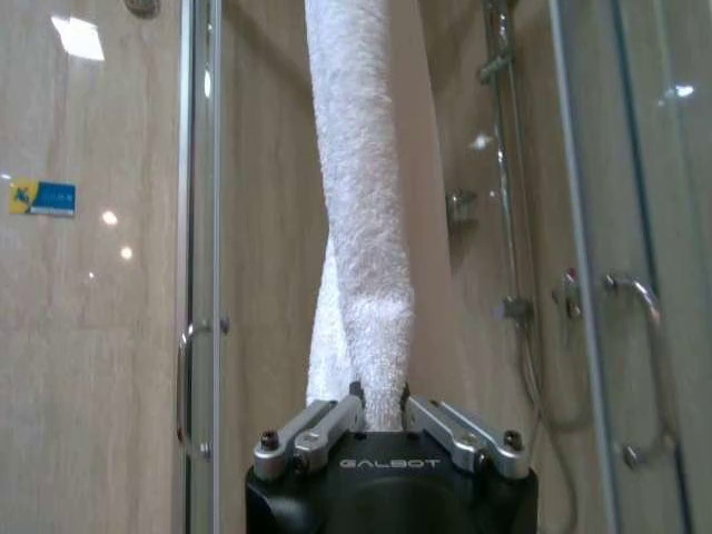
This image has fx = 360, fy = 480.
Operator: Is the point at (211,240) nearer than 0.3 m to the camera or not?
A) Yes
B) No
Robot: B
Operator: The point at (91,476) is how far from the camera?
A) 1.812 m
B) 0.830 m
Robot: B
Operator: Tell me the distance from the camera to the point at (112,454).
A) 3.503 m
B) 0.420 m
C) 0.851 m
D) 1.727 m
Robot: C
